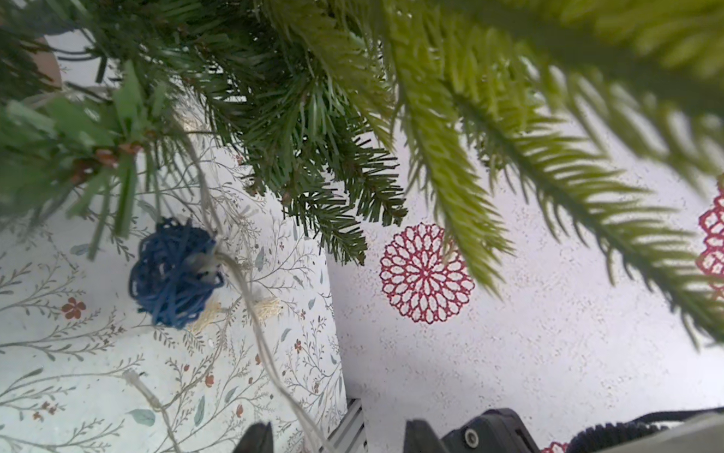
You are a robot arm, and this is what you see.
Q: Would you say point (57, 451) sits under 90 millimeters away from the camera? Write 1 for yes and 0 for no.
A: 0
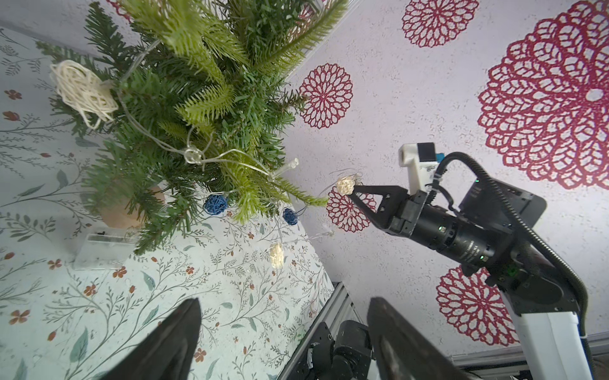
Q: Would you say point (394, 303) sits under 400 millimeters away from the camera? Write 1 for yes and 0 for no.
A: 0
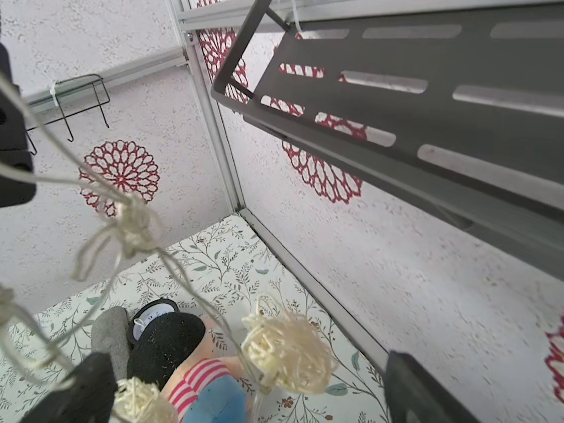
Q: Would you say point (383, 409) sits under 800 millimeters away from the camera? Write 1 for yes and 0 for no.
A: 1
